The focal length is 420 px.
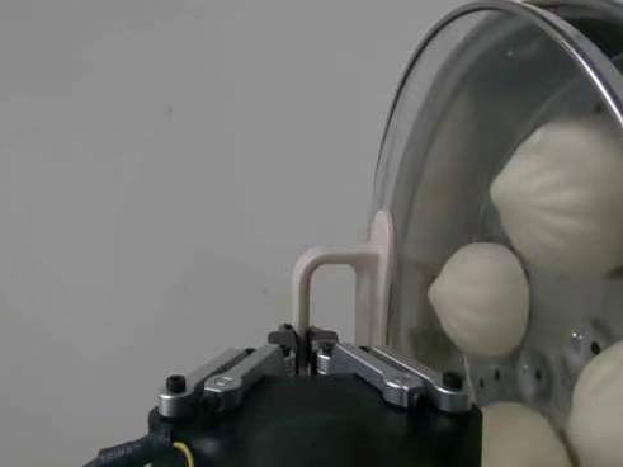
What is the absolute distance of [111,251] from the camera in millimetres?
528

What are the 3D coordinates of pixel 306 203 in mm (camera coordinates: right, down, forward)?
(-8, -39, 548)

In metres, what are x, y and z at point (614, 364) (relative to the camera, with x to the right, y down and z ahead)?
(0.107, 0.046, 0.154)

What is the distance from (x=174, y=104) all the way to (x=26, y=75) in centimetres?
19.2

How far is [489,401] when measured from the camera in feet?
1.021

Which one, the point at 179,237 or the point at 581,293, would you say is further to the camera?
the point at 179,237

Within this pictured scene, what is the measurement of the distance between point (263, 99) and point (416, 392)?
45.1 cm

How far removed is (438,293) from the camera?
0.962 feet

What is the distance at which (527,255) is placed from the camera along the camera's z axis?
8.82 inches

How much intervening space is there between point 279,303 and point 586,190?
0.417 m

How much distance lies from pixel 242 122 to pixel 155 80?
123mm

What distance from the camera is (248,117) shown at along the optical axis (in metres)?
0.530

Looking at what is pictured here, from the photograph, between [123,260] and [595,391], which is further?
[123,260]

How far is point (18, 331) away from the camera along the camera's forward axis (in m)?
0.524

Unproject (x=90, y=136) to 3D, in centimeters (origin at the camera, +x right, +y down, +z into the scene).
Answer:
(-28.4, -12.5, 51.4)

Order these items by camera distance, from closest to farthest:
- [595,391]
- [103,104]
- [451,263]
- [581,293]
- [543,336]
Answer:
[595,391], [581,293], [543,336], [451,263], [103,104]

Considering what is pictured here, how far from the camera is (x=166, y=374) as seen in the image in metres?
0.546

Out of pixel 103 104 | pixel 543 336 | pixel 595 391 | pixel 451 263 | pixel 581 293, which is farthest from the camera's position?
pixel 103 104

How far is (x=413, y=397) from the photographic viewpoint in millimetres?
153

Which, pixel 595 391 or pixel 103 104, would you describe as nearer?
pixel 595 391

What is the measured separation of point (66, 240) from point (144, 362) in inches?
7.54

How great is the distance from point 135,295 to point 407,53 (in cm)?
47.4

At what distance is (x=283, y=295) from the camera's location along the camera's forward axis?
0.555 metres
